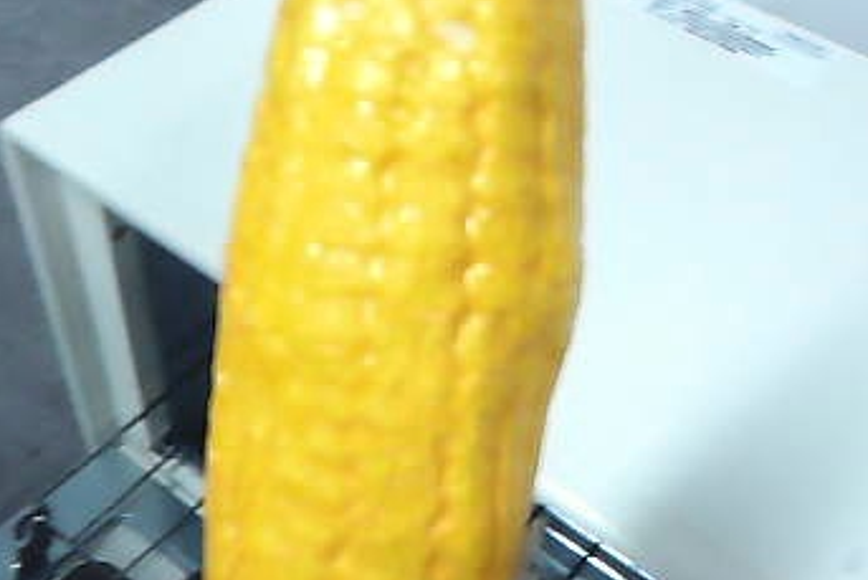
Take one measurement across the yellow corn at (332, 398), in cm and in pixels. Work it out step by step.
True size ≈ 3.2 cm
Edges: (212, 384), (544, 423)
Size in the image = √((544 - 212)² + (423 - 384)²) = 334 px
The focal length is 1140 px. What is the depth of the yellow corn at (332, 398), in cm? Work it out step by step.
Distance from the camera = focal length · true size / size in the image = 1140 · 3.2 / 334 = 10.9 cm
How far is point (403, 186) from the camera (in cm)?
9.7
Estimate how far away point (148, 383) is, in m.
0.414
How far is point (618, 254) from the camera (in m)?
0.304
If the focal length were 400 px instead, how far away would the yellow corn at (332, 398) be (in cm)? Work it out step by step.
Distance from the camera = focal length · true size / size in the image = 400 · 3.2 / 334 = 3.8 cm
